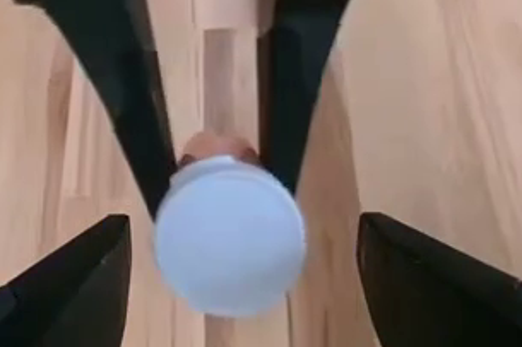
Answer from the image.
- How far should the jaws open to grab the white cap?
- Approx. 2.8 centimetres
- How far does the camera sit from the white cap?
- Approx. 9.9 centimetres
